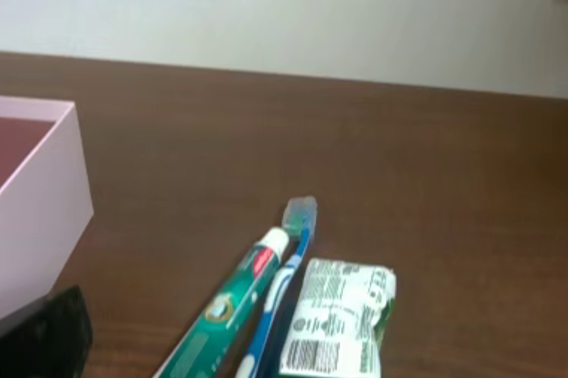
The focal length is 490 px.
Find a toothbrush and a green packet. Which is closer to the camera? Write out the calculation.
Toothbrush: pixel (300, 215), depth ~ 36.3 cm
Green packet: pixel (330, 365), depth ~ 23.5 cm
Depths: 23.5 < 36.3
Closer to the camera: green packet
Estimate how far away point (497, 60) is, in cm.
62.8
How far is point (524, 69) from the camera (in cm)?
63.5
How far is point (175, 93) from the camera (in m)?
0.549
